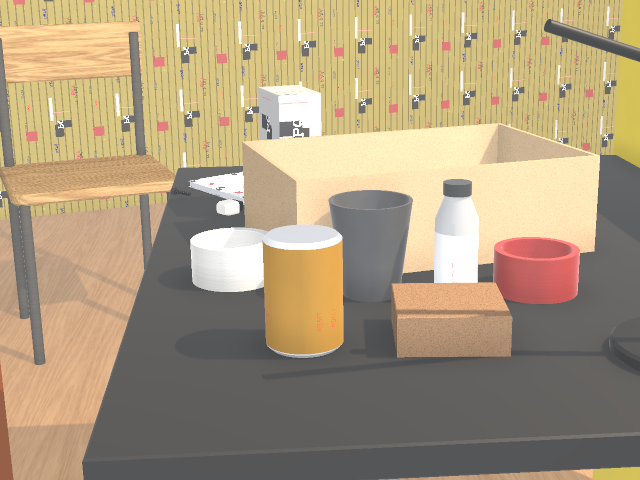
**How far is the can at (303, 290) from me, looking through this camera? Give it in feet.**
about 3.0 feet

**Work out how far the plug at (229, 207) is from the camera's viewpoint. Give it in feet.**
about 4.7 feet

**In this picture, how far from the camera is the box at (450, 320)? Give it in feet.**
about 3.0 feet

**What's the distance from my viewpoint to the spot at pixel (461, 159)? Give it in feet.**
about 4.7 feet

